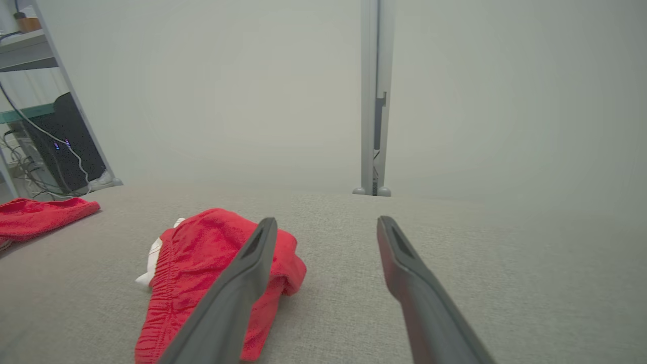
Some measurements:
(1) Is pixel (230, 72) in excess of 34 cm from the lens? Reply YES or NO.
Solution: YES
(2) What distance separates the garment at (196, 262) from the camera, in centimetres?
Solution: 19.9 cm
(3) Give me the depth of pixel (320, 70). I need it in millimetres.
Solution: 622 mm
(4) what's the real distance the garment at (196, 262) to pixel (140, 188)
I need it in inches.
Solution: 18.6 in
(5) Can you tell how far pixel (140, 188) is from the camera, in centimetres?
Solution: 55.1 cm
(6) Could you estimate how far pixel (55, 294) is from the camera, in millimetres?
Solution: 268 mm
